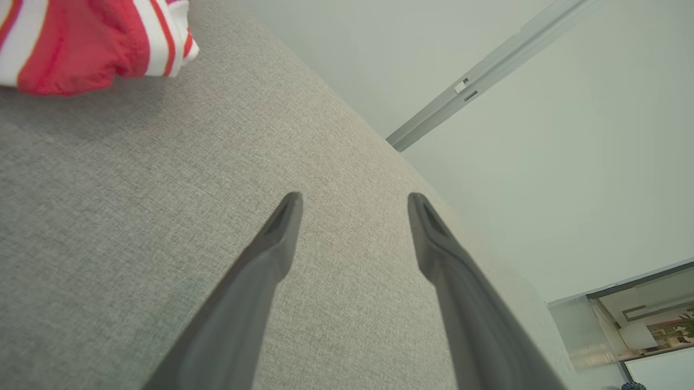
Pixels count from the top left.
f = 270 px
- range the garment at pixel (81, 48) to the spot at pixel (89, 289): 10.1 centimetres
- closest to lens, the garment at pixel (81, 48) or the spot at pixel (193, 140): The garment at pixel (81, 48)
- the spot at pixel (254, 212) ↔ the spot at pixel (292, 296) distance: 5.9 centimetres
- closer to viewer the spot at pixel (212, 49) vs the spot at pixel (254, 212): The spot at pixel (254, 212)
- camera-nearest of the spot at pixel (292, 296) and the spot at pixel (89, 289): The spot at pixel (89, 289)
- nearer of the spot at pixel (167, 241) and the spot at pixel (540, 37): The spot at pixel (167, 241)
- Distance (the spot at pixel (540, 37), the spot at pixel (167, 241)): 70.4 centimetres
